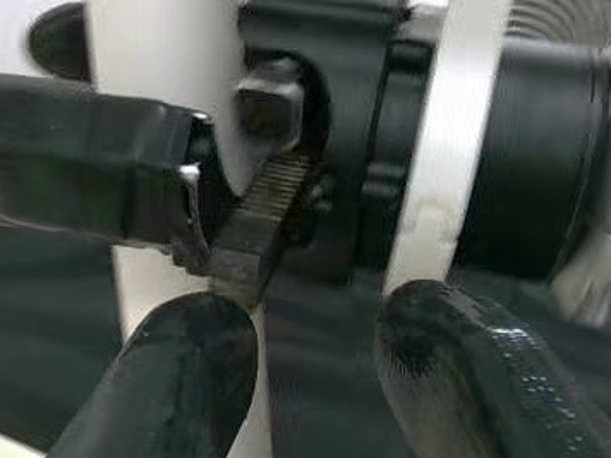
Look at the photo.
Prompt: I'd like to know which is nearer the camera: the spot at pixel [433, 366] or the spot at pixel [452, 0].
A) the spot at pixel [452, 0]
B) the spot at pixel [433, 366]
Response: B

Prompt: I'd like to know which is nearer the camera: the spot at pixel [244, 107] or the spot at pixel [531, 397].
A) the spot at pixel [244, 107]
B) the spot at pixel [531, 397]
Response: B

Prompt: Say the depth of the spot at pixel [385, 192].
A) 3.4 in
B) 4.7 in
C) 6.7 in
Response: B

